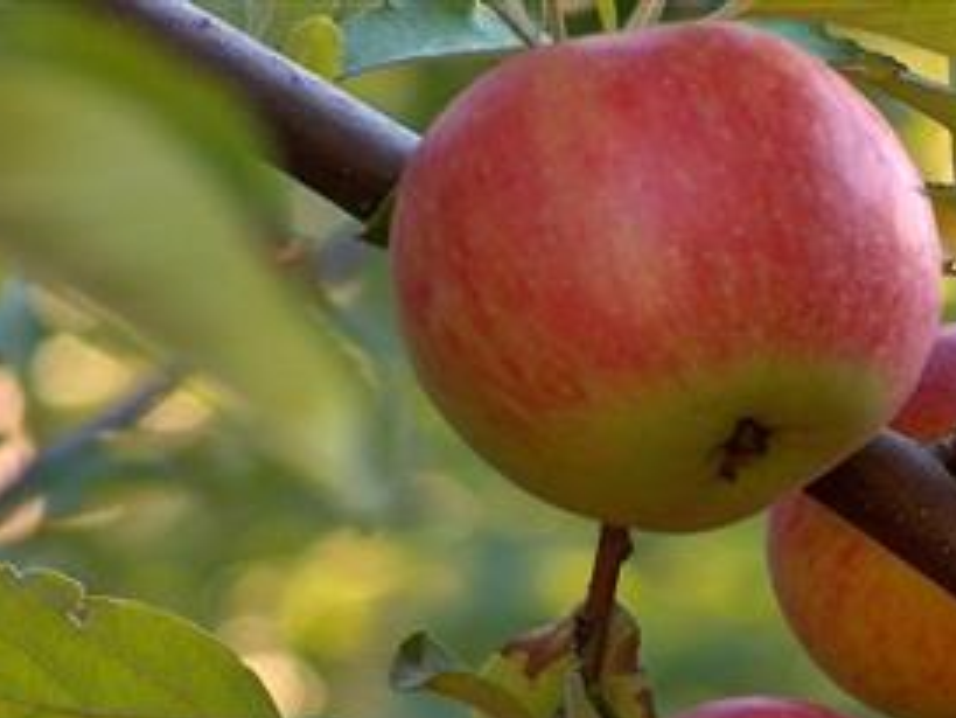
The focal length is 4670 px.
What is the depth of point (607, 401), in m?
0.635
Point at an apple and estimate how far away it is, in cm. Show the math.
Pixel: (667, 274)
Edge pixels: (393, 260), (940, 295)
Span in pixels = sqrt((940 - 393)^2 + (295 - 260)^2) = 548 px
Actual span: about 7.5 cm
Distance from the camera = focal length * actual span / span in pixels = 4670 * 7.5 / 548 = 63.9 cm
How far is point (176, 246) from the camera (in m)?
0.430
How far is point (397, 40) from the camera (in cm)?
71.3
